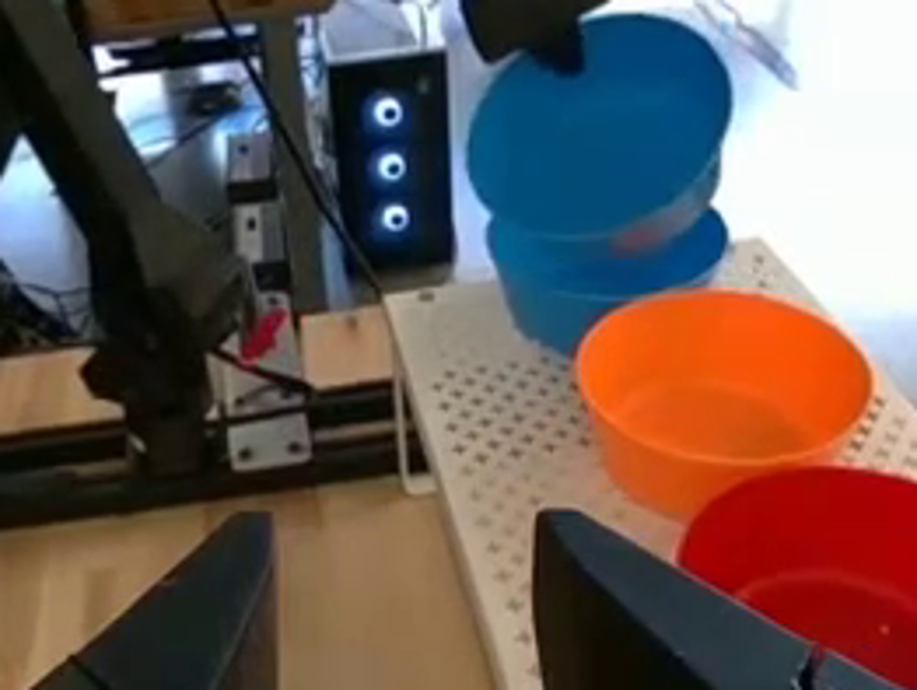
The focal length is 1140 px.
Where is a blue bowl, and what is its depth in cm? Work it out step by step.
Location: (596, 141)
Edge pixels: (479, 105), (719, 155)
Span in the image = √((719 − 479)² + (155 − 105)²) = 245 px
Physical span ≈ 11.0 cm
Depth = focal length × physical span ÷ span in the image = 1140 × 11.0 ÷ 245 = 51.2 cm
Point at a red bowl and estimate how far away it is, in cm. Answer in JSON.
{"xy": [845, 548], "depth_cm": 42.7}
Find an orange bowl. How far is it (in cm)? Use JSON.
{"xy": [722, 380], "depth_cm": 51.2}
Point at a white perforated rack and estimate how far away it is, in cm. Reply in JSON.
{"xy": [505, 422], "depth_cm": 53.4}
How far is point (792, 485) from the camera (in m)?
0.421
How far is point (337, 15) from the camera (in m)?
2.407
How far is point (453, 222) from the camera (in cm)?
253.0
